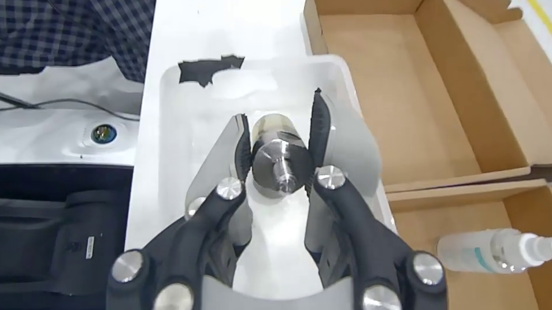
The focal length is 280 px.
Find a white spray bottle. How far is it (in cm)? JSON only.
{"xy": [499, 253], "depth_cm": 22.8}
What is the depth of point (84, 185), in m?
0.587
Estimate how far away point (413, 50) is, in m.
0.446
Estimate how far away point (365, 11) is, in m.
0.463
